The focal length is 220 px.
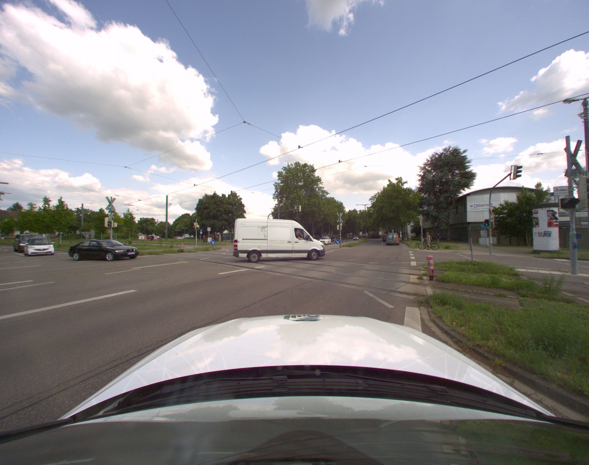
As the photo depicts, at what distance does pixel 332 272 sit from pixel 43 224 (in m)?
46.8

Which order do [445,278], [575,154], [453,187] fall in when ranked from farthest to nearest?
[453,187] → [575,154] → [445,278]

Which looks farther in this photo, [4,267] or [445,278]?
[4,267]

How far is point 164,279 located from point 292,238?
7.37 m

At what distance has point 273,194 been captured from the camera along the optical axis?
5349cm

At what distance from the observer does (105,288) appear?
6262 millimetres

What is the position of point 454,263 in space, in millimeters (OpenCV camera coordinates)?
(7519, 1538, 10661)

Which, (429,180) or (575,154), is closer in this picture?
(575,154)

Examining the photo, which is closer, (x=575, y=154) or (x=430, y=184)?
(x=575, y=154)

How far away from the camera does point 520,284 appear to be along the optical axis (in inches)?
231

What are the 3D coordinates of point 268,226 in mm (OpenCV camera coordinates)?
(-1786, -303, 13117)

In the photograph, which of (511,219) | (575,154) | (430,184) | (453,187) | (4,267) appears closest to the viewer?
(575,154)

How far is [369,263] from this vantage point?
39.7 ft

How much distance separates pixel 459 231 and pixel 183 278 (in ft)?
174

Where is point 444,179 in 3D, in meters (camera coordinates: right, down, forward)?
(26.86, -9.41, 40.59)

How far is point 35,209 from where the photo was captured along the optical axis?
37717mm

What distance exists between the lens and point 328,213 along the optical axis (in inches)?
2415

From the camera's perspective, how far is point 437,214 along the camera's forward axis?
1601 inches

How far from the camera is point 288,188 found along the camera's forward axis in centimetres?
4806

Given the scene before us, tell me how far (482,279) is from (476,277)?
843 mm

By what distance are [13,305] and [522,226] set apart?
40389 mm

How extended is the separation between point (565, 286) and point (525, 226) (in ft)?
93.8

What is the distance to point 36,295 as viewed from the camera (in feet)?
18.6
